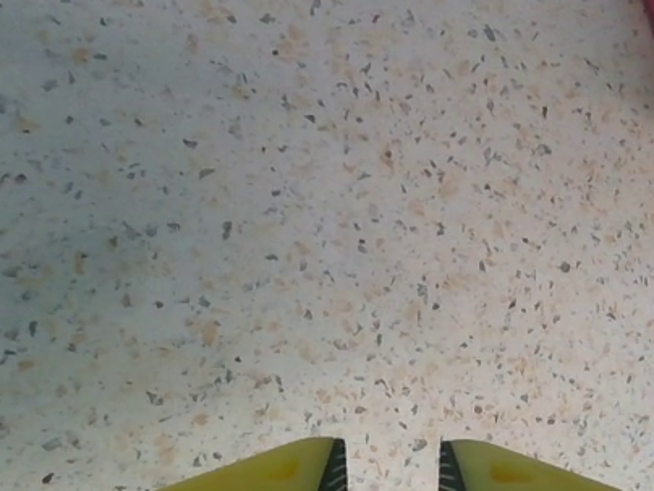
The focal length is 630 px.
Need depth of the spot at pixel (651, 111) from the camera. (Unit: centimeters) around 20.5 cm
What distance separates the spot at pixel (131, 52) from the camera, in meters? around 0.147 m
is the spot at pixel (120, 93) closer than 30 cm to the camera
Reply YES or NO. YES
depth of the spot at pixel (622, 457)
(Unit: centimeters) around 19.5 cm
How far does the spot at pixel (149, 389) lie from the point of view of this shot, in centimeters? around 14.7 cm
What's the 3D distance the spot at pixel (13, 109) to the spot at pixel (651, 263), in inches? around 7.5 in
